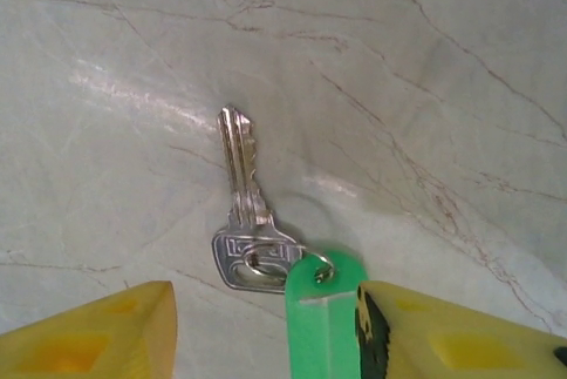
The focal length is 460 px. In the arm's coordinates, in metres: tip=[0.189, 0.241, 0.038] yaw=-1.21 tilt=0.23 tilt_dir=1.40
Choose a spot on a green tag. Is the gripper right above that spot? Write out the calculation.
Green tag: at (323, 327)
Going straight down, the gripper lands at: (285, 231)
Offset right in the picture ≈ 0.012 m
Offset up in the picture ≈ -0.019 m
Picture right, in the arm's axes = (cos(yaw), sin(yaw)) = (cos(-1.21), sin(-1.21)) = (0.353, -0.936)
Picture up, in the arm's axes = (-sin(yaw), cos(yaw)) = (0.936, 0.353)
Move = offset right · picture right + offset up · picture up = 0.012 · (0.353, -0.936) + (-0.019) · (0.936, 0.353) = (-0.014, -0.018) m
Target = tip + move = (0.189, 0.241) + (-0.014, -0.018) = (0.175, 0.223) m
Distance to move = √((-0.014)² + (-0.018)²) = 0.023 m
Lined up (within 0.02 m)? 0.023 ≥ 0.02, so no
